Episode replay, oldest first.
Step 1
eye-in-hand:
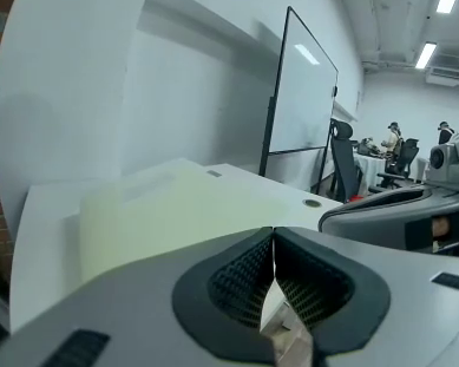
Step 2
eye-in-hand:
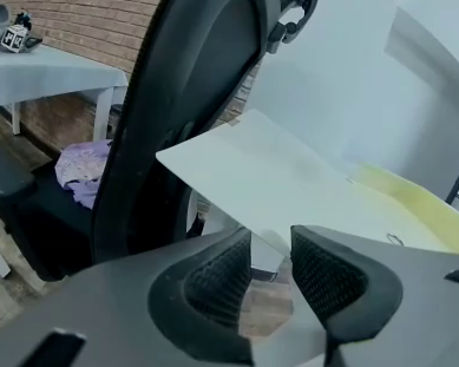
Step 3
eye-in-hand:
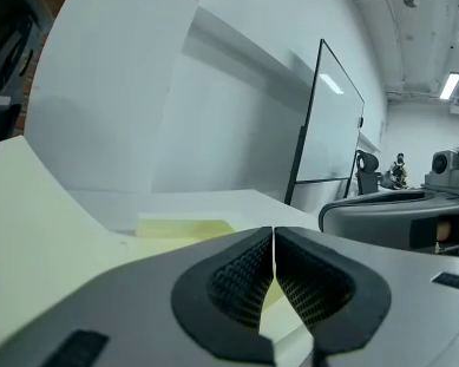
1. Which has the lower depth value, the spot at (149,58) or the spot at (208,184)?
The spot at (149,58).
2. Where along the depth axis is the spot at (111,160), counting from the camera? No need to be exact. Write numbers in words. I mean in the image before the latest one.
Nineteen centimetres.
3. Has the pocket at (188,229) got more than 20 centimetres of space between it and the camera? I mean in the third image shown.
Yes.
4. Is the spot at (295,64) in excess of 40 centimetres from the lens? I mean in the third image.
Yes.
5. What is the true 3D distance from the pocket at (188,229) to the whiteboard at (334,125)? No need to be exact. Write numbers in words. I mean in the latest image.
One hundred seventeen centimetres.
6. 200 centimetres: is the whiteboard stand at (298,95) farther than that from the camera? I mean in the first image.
No.
